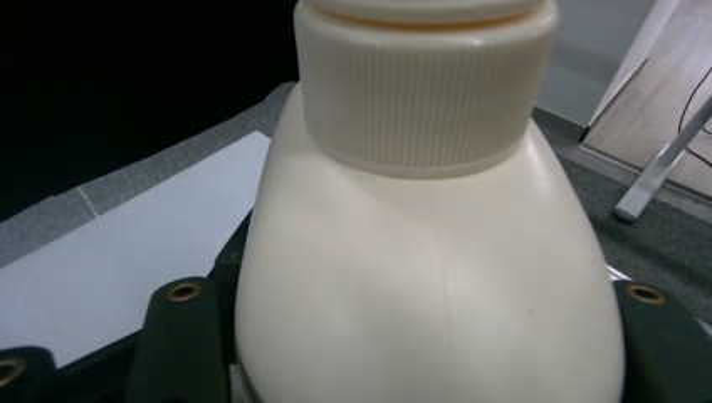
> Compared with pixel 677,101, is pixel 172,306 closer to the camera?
yes
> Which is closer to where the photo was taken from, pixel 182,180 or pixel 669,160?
pixel 182,180
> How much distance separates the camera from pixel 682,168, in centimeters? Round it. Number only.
137
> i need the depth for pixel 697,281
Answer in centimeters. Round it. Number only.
105
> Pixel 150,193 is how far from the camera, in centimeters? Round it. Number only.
40
